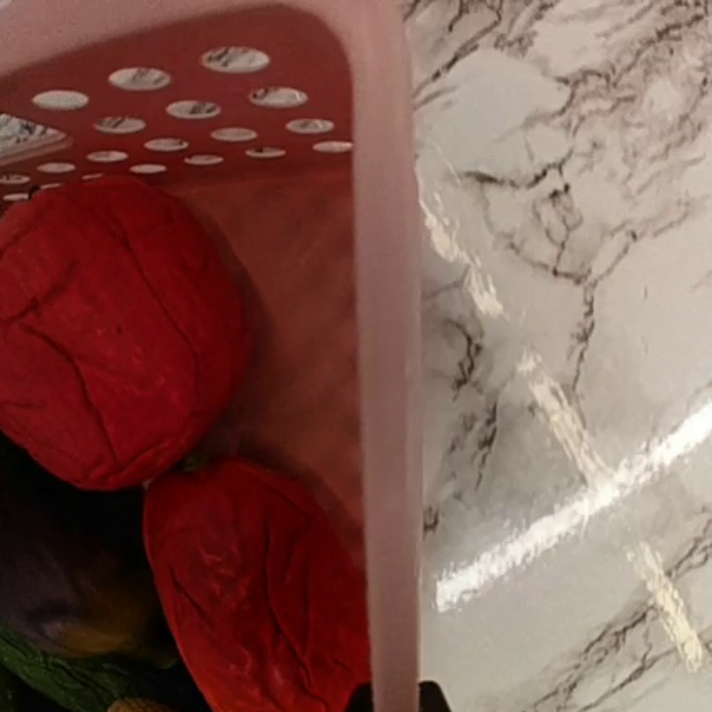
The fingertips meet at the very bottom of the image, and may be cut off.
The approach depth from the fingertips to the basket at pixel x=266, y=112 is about 2.9cm.
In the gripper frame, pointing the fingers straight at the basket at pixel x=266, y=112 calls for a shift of 2.1cm to the left and 9.7cm up.
